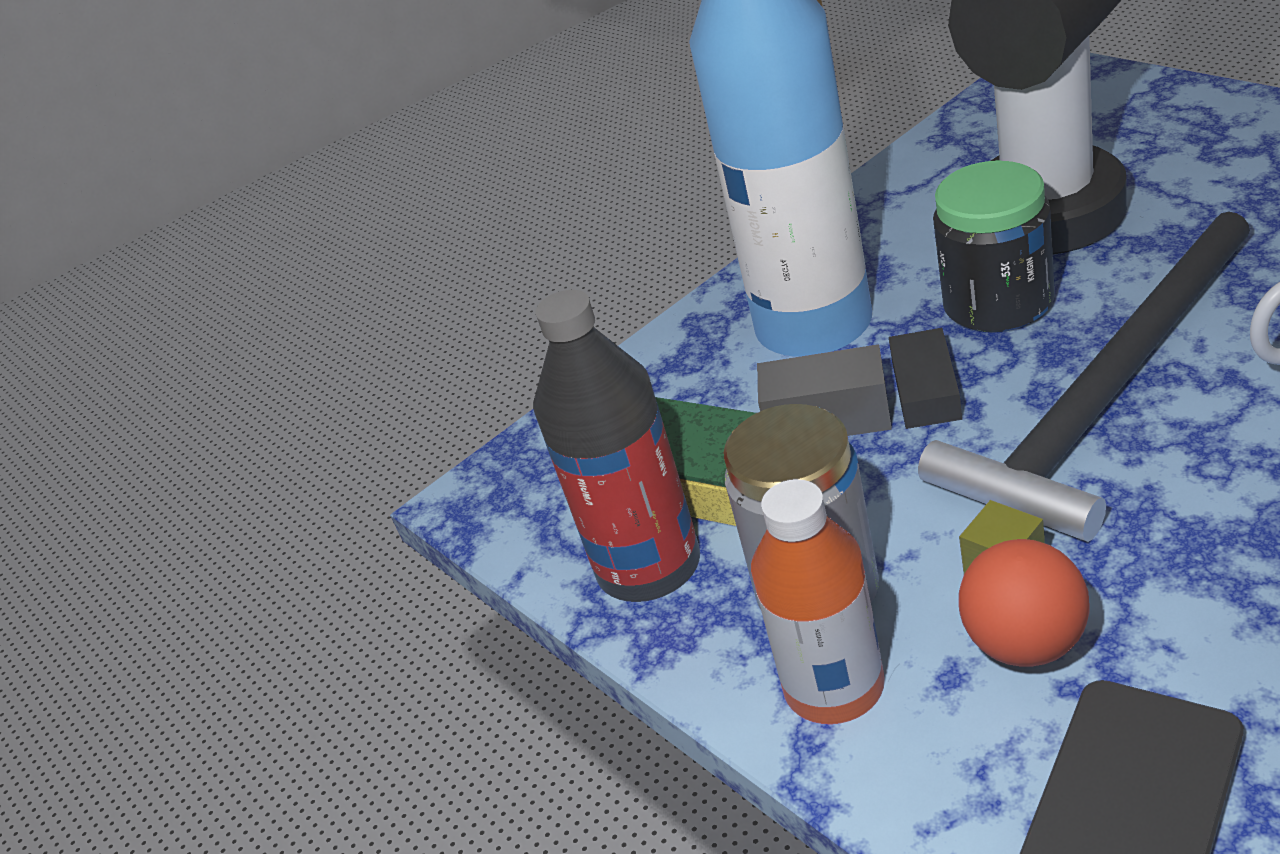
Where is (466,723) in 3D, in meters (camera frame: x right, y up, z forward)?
(-0.223, -0.381, 1.733)

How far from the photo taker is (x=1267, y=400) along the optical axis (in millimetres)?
830

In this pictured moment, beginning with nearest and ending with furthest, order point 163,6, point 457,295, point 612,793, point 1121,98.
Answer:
1. point 1121,98
2. point 612,793
3. point 457,295
4. point 163,6

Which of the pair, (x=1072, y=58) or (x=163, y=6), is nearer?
(x=1072, y=58)

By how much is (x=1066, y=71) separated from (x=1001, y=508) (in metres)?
0.342

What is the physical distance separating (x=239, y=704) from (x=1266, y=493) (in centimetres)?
145.5

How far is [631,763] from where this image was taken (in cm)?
162.3

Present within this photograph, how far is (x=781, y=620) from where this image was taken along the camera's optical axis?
0.679m

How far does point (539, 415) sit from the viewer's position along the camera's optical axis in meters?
0.755

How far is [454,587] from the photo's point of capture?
6.340 feet

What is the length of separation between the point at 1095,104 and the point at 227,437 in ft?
5.488

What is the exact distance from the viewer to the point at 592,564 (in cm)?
82.8

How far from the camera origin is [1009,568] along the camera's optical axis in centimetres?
69.0

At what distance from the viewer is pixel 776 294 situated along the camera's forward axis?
3.094 ft

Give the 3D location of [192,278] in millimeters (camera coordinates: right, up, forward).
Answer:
(-945, 314, 2848)

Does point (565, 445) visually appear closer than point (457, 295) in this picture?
Yes

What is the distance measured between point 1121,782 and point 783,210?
42.2cm

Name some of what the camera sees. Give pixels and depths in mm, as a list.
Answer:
- block (925, 378): 888 mm
- bottle (612, 456): 751 mm
